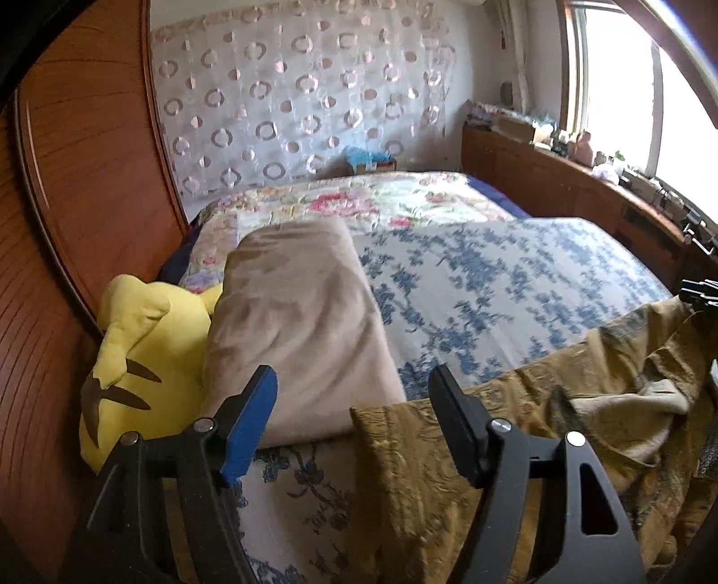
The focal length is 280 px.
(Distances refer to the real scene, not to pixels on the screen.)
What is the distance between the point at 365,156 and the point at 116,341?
186.0 cm

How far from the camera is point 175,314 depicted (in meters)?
0.380

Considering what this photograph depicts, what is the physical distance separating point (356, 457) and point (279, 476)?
0.164 feet

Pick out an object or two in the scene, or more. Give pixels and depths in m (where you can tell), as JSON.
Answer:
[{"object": "yellow plush toy", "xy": [134, 358], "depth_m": 0.312}, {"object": "folded beige blanket", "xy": [295, 323], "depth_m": 0.211}, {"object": "gold-brown patterned garment", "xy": [561, 413], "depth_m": 0.142}, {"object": "wooden wardrobe", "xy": [67, 224]}]

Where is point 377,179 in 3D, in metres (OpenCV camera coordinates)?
(0.131, -0.633, 1.322)

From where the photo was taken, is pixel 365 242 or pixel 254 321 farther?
pixel 365 242

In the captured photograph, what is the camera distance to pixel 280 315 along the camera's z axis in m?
0.216

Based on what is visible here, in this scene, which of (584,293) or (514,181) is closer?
(584,293)

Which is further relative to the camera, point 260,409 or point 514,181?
point 514,181

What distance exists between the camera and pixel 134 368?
0.303 m

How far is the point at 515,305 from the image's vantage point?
23.9 cm

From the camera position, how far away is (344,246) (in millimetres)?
272

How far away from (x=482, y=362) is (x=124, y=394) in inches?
16.37

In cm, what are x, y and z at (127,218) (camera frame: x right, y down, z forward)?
(-64.6, -24.4, 57.9)

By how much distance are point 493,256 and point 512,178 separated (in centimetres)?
174.7

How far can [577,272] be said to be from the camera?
27.9 centimetres

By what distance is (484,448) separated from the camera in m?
0.065

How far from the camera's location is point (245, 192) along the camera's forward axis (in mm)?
1189
